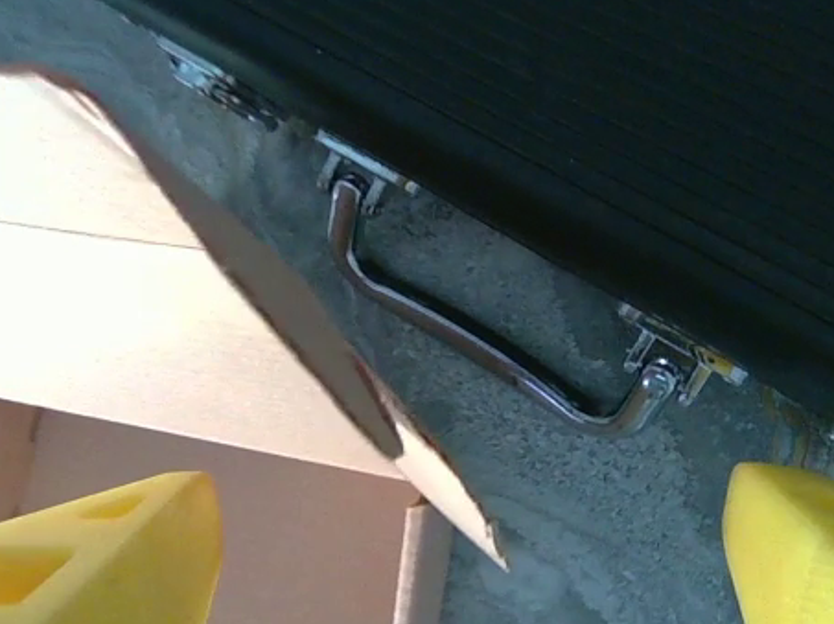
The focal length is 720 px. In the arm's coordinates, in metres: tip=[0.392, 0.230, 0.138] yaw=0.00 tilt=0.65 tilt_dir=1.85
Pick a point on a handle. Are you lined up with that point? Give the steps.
Handle: at (509, 363)
Where the gripper would land if it went straight down: (555, 424)
Gap right in the image ≈ -0.011 m
Gap up in the image ≈ 0.018 m
Image right, in the arm's axes = (cos(yaw), sin(yaw)) = (cos(0.00), sin(0.00)) = (1.000, 0.000)
Image up, in the arm's axes = (-sin(yaw), cos(yaw)) = (0.000, 1.000)
Move = gap right * image right + gap up * image up = -0.011 * (1.000, 0.000) + 0.018 * (0.000, 1.000) = (-0.011, 0.018) m
New position = tip + move = (0.392, 0.230) + (-0.011, 0.018) = (0.381, 0.248) m
Distance to move = sqrt((-0.011)^2 + 0.018^2) = 0.021 m
Lined up (within 0.02 m)? 0.021 >= 0.02, so no
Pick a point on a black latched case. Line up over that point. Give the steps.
Black latched case: at (713, 41)
Where the gripper would land if it went straight down: (555, 424)
Gap right in the image ≈ 0.042 m
Gap up in the image ≈ 0.082 m
Image right, in the arm's axes = (cos(yaw), sin(yaw)) = (cos(0.00), sin(0.00)) = (1.000, 0.000)
Image up, in the arm's axes = (-sin(yaw), cos(yaw)) = (0.000, 1.000)
Move = gap right * image right + gap up * image up = 0.042 * (1.000, 0.000) + 0.082 * (0.000, 1.000) = (0.042, 0.082) m
New position = tip + move = (0.392, 0.230) + (0.042, 0.082) = (0.434, 0.312) m
Distance to move = sqrt(0.042^2 + 0.082^2) = 0.092 m
Lined up already (within 0.02 m)? 0.092 >= 0.02, so no
